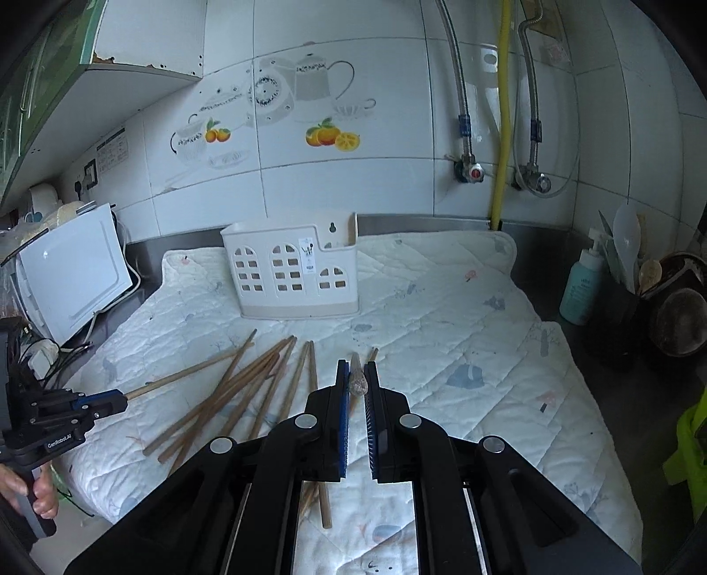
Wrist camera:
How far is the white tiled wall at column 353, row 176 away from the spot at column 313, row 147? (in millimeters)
About 95mm.
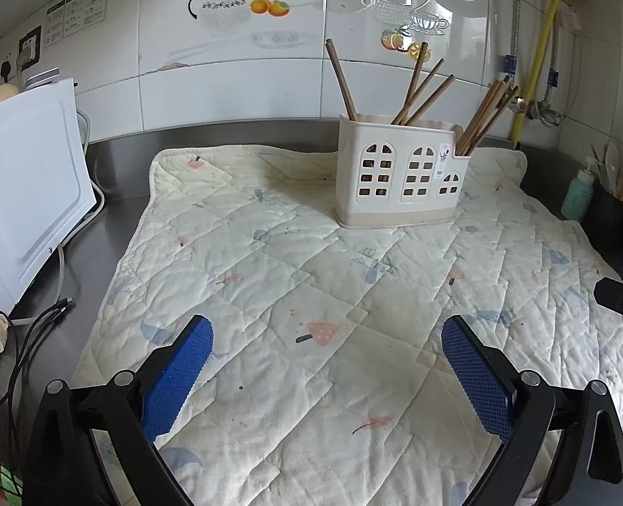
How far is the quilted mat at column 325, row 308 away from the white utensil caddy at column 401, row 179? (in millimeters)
About 197mm.
